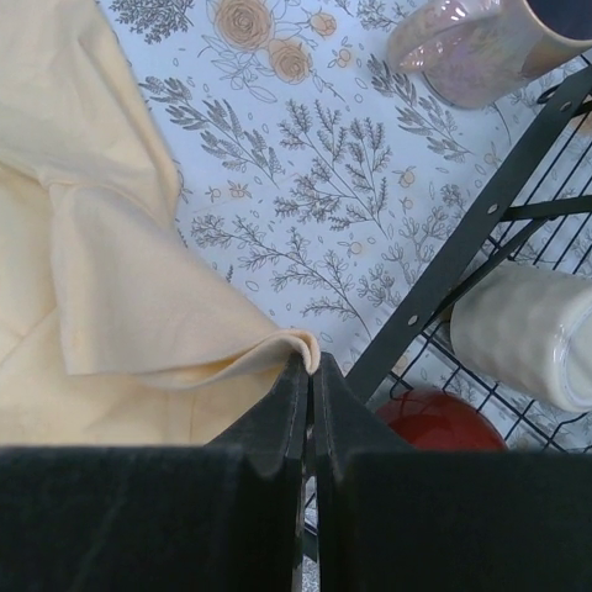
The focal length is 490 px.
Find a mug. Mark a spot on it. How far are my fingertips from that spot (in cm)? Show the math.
Where the fingertips would meet: at (312, 363), depth ≈ 14.9 cm
Mug: at (551, 333), depth ≈ 27.9 cm
Ahead = object depth − fingertip depth = 27.9 − 14.9 = 13.0 cm
Right of the fingertips ≈ 13.7 cm
Down from the fingertips ≈ 0.0 cm
Distance = √(ahead² + right² + down²) = √(13.0² + 13.7² + 0.0²) = 18.9 cm
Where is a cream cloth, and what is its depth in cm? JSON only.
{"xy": [72, 308], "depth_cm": 23.9}
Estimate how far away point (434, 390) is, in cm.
35.6
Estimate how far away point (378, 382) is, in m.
0.29
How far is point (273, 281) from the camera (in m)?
0.35
